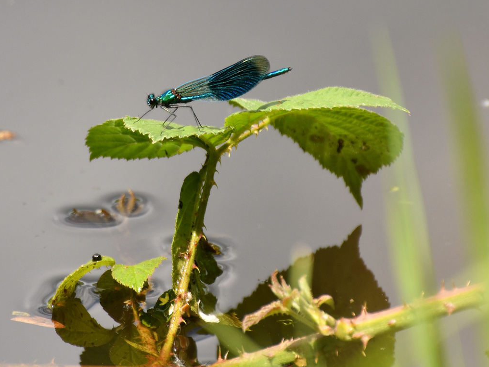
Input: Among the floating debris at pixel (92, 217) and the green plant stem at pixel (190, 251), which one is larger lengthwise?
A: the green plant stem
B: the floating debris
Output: A
